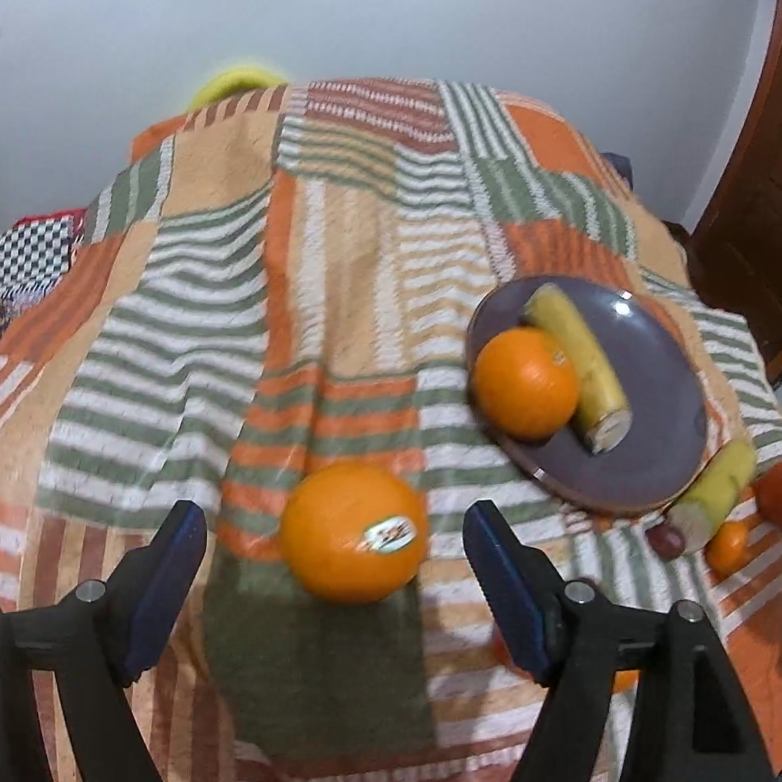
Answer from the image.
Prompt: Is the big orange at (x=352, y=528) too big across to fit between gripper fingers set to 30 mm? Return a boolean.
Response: true

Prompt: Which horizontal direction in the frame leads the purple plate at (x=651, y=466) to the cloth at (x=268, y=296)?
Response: left

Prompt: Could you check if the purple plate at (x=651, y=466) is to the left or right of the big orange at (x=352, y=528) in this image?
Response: right

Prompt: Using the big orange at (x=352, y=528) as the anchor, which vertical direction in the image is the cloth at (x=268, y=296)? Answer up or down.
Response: up

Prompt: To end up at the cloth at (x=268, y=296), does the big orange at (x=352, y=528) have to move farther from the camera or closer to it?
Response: farther

